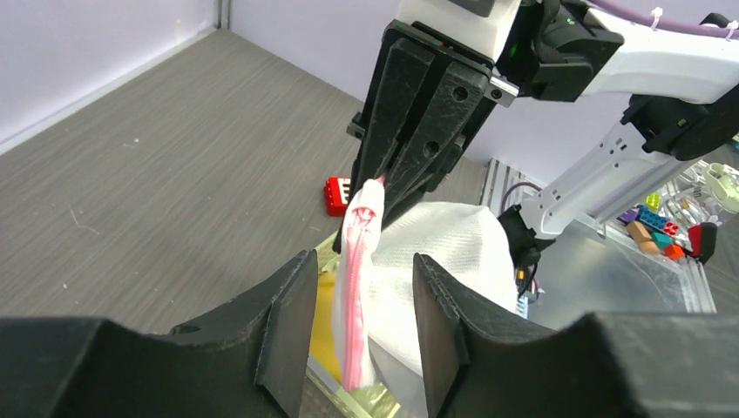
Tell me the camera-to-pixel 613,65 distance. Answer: 0.311 meters
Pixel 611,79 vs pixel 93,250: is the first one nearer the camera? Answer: yes
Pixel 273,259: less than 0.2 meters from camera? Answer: no
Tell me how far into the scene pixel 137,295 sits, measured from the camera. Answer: 0.483 meters
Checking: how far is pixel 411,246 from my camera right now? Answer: 0.236 meters
